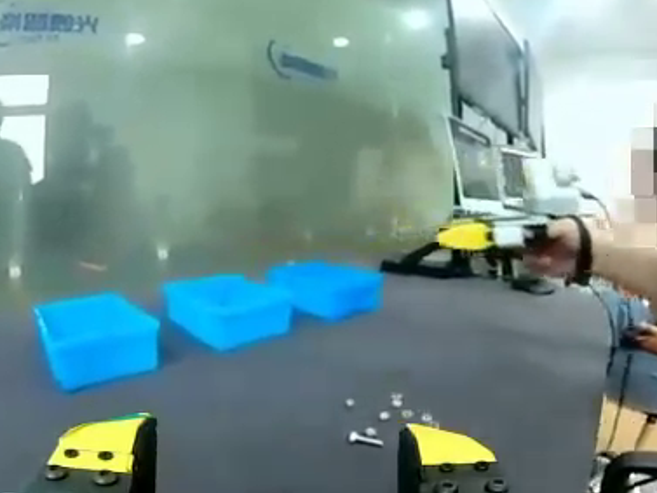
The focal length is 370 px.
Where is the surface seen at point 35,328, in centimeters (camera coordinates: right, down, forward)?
(-42.2, 11.4, 40.4)

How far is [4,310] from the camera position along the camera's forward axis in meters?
0.441

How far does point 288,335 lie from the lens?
1.505 feet

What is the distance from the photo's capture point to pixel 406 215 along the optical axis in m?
1.257

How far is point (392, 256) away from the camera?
1.169m

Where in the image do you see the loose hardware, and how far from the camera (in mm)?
(370, 431), 250 mm

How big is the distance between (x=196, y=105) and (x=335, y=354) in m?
0.565

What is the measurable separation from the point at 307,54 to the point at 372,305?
2.220ft

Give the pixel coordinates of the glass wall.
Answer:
[150, 93]

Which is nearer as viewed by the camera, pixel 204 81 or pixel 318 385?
pixel 318 385

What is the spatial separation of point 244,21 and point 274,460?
85.9 centimetres

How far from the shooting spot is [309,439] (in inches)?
9.48

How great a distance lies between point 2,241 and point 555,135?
2.840 metres

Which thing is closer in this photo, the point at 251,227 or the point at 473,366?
the point at 473,366

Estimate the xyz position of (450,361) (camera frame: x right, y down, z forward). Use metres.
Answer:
(0.137, 0.123, 0.379)

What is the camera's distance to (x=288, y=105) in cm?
85.1

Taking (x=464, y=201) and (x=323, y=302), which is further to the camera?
(x=464, y=201)

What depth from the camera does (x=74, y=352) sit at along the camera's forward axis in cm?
26.6

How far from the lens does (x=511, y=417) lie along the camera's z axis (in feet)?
0.848

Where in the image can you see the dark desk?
(237,441)
